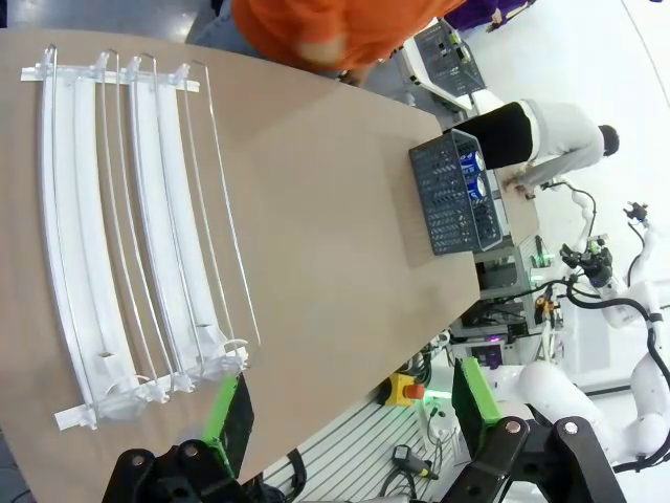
1. Find the depth of the basket at pixel x=450, y=194. Report lengths in mm.
About 851 millimeters.
2. In the actual world, the basket at pixel x=450, y=194 is how far from pixel x=136, y=203? Report lengths in mm.
About 684 millimeters.
3. I need to know: is pixel x=34, y=213 nearer the camera than pixel x=582, y=70 is?
Yes.
4. Estimate the distance between the camera and pixel x=262, y=161. Report lengths in mm.
About 542 millimeters.
5. In terms of distance from the camera, does pixel x=138, y=302 exceed pixel x=352, y=438?
No.
6. Not the pixel distance, the real one: how far is pixel x=137, y=256 from pixel x=582, y=70? Report lengths in mm.
About 4000 millimeters.
7. So how far away from us is pixel x=136, y=203 in this picture? Report lengths in mm.
About 381 millimeters.
8. Estimate depth: pixel x=137, y=256. Report lengths in mm.
About 374 millimeters.
